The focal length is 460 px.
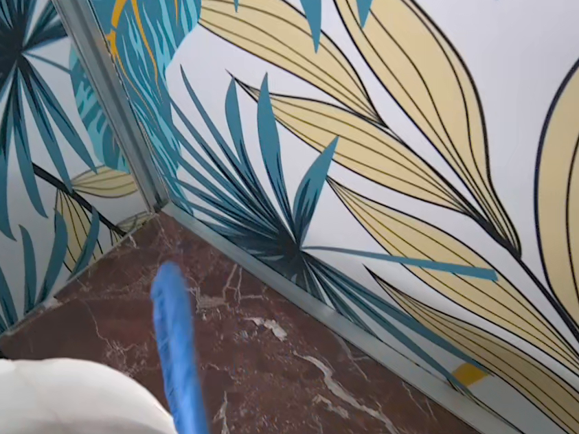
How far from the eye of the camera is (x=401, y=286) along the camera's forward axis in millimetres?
440

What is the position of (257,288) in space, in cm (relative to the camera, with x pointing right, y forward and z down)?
(-4.2, 56.7, 8.4)

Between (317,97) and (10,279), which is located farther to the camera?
(10,279)

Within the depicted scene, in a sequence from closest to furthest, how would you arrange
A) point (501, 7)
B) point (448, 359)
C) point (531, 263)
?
point (501, 7), point (531, 263), point (448, 359)

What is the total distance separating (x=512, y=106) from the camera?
291 millimetres

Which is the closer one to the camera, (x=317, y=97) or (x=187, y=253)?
(x=317, y=97)

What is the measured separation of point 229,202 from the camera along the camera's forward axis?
59.6 centimetres

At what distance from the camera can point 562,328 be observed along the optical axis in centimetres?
34.4

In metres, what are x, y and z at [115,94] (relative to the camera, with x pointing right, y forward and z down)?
(-0.241, 0.630, -0.153)

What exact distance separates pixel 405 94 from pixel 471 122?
0.151 ft

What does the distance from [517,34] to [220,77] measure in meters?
0.270

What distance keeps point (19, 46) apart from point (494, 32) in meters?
0.518

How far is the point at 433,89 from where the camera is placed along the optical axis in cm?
31.9

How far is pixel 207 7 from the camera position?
1.393 ft

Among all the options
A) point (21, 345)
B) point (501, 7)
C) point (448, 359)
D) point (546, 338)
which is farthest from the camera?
point (21, 345)

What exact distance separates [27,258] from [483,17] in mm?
617

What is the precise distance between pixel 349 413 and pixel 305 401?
0.043 metres

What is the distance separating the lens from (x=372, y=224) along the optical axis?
1.390 feet

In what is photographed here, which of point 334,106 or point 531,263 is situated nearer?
point 531,263

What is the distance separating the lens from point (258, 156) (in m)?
0.491

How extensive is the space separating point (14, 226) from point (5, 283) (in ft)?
0.278

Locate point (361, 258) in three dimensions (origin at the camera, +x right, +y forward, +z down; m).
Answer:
(0.066, 0.461, 0.040)

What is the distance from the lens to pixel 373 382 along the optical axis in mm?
461
